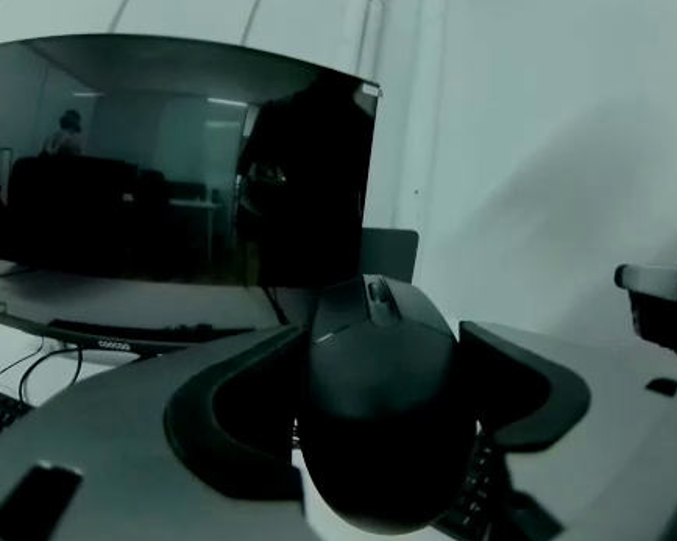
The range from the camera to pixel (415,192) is 19.0 inches.
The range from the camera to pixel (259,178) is 9.6 inches.
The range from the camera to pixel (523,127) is 16.8 inches.
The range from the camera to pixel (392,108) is 19.8 inches.
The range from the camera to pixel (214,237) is 9.9 inches.
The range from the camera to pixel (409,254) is 18.7 inches.
